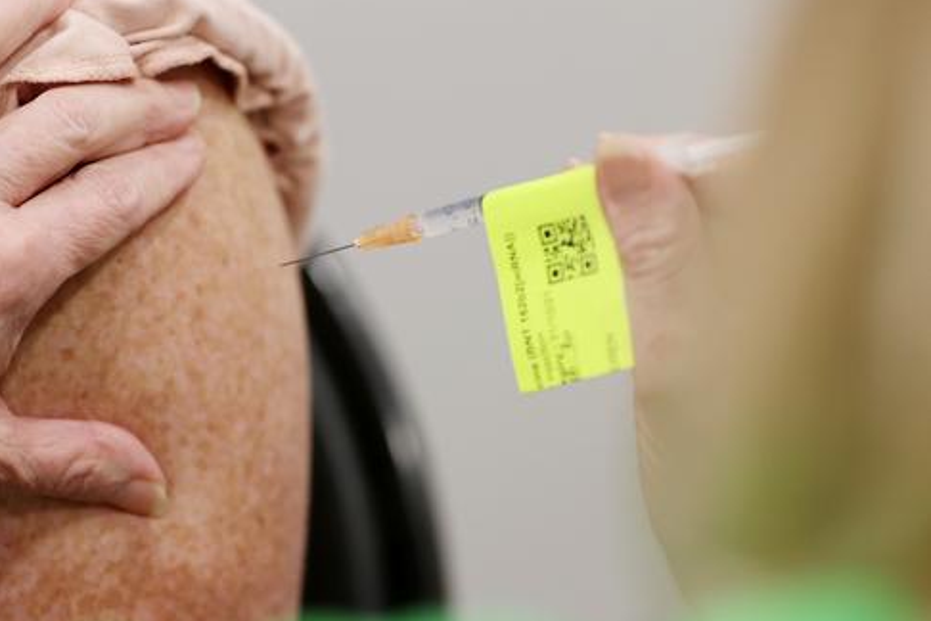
Input: Before I do anything, I need to know how wide the yellow label at pixel (558, 280) is.
A) 17 millimetres
B) 32 millimetres
Output: B)
Input: what length is the yellow label at pixel (558, 280)
A) 52 millimetres
B) 110 millimetres
Output: A)
